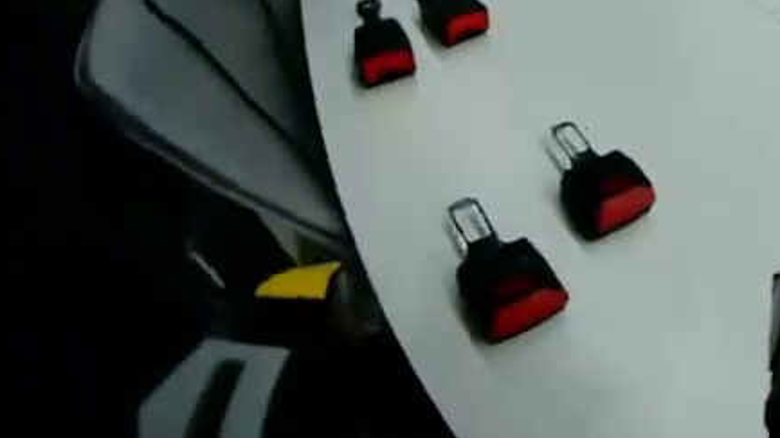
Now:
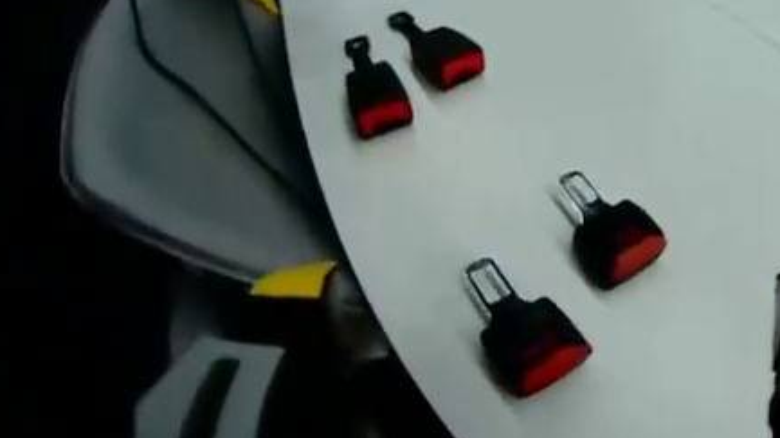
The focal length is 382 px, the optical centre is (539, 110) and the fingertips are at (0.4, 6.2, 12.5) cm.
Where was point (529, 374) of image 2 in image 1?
[501, 319]
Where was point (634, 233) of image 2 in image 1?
[622, 183]
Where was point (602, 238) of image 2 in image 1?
[590, 187]
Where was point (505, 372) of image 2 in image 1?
[478, 316]
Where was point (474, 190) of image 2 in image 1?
[468, 137]
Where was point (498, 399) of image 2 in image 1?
[469, 346]
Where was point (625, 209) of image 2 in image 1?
[615, 160]
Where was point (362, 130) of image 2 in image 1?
[366, 79]
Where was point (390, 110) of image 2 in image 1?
[393, 60]
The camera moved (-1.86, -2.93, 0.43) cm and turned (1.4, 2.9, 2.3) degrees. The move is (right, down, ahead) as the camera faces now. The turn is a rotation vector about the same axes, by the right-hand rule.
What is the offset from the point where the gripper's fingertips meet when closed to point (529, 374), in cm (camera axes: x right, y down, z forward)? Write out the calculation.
Same point in image 1: (501, 319)
Lens distortion: too large to triangulate
Depth by eye ≈ 16.5 cm
Right of the camera ≈ -0.5 cm
Down from the camera ≈ 13.8 cm
From the fingertips = (right, down, depth) − fingertips = (-0.5, 13.8, 16.5) − (0.4, 6.2, 12.5) = (-0.9, 7.6, 4.0) cm
If I closed now, would that point be between the fingertips? no
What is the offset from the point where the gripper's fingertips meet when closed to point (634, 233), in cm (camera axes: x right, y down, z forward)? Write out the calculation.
Same point in image 1: (622, 183)
Lens distortion: too large to triangulate
Depth by eye ≈ 23.0 cm
Right of the camera ≈ 6.1 cm
Down from the camera ≈ 7.9 cm
From the fingertips = (right, down, depth) − fingertips = (6.1, 7.9, 23.0) − (0.4, 6.2, 12.5) = (5.7, 1.7, 10.5) cm
If I closed now, would that point be between the fingertips? no
